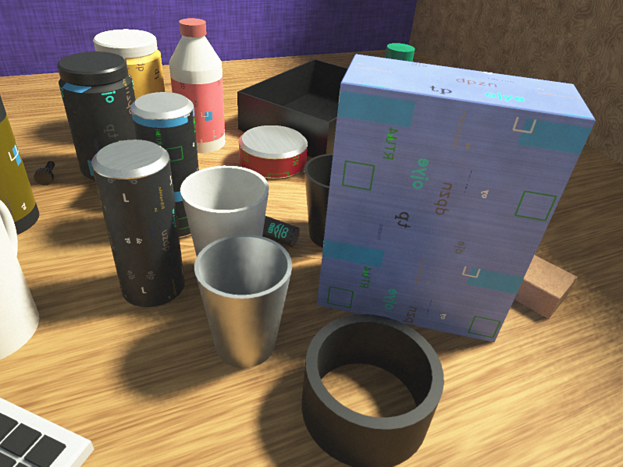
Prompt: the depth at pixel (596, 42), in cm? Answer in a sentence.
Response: In this image, the depth of pixel (596, 42) is roughly 68.5 cm.

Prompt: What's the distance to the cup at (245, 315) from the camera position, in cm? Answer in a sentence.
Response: The cup at (245, 315) lies at roughly 32.1 cm from the camera.

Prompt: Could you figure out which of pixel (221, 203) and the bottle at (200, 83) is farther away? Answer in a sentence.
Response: Looking at pixel (221, 203) and the bottle at (200, 83), the one further back is the bottle at (200, 83).

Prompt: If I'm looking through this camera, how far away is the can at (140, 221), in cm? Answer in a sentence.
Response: The can at (140, 221) sits 35.1 cm from the camera.

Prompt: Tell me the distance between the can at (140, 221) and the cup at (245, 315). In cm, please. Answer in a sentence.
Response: The vector from the can at (140, 221) to the cup at (245, 315) has a length of 10.6 cm.

